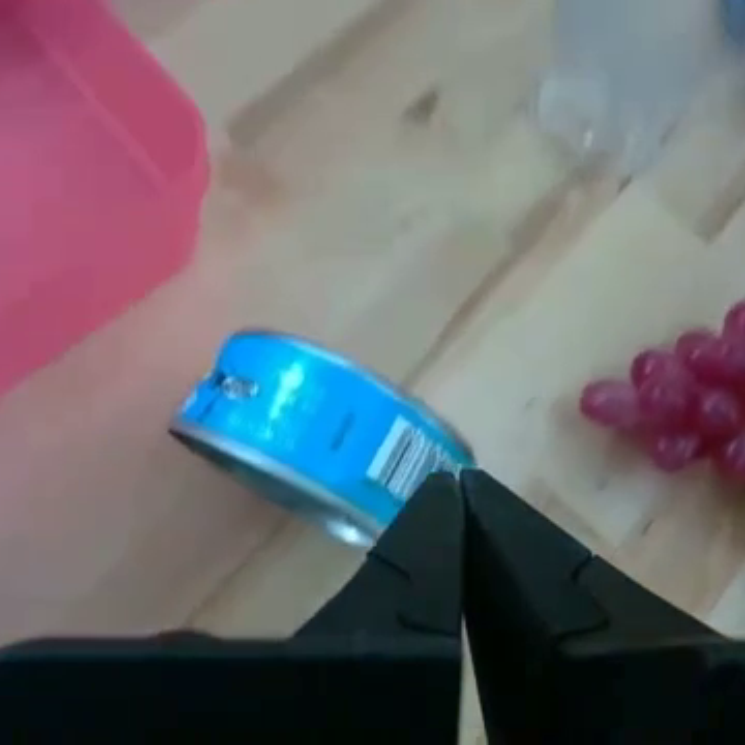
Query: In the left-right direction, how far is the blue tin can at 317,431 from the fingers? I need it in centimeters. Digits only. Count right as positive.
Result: -2.9
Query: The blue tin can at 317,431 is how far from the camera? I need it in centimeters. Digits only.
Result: 15.6
